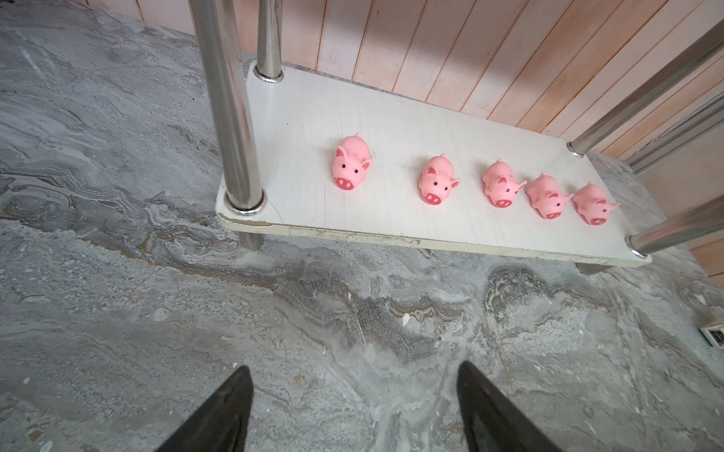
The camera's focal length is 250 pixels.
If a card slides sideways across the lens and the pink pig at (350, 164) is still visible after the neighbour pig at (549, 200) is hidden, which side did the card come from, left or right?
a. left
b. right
b.
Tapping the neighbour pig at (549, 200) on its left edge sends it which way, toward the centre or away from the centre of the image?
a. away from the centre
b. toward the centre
a.
